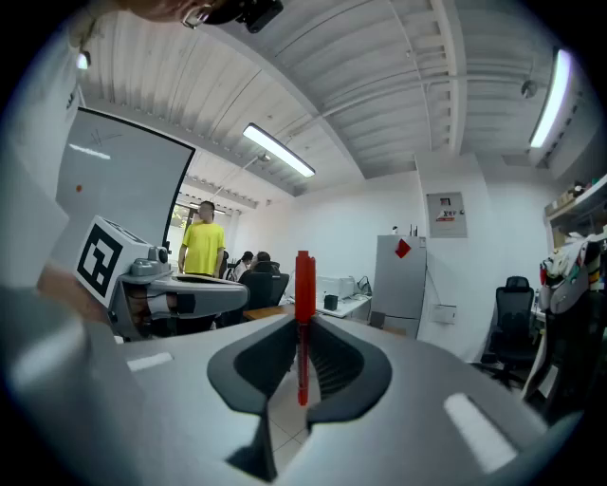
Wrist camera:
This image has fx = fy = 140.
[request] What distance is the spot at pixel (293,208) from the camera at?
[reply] About 334 cm
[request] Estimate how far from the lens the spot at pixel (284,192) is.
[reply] About 312 cm
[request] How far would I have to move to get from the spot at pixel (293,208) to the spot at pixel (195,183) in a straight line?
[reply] About 272 cm
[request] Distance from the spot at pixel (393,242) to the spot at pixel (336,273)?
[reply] About 122 cm
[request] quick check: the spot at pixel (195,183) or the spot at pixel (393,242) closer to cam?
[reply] The spot at pixel (393,242)
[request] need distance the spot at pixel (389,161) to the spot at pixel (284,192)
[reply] About 220 cm
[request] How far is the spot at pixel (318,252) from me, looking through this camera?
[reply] About 268 cm
